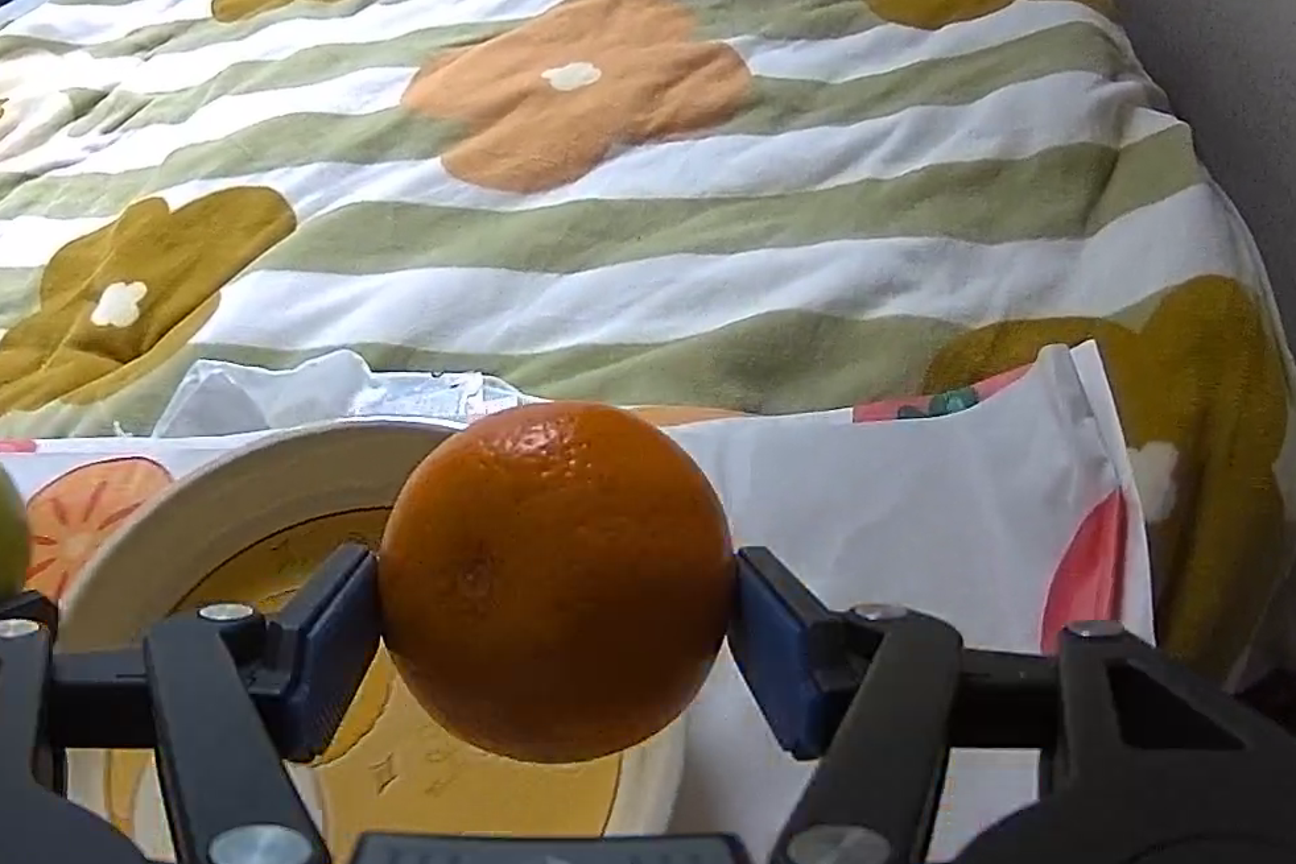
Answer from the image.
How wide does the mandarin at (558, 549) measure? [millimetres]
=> 46mm wide.
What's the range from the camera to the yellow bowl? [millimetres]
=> Close to 315mm.
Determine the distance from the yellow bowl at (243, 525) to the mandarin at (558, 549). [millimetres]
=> Around 226mm.
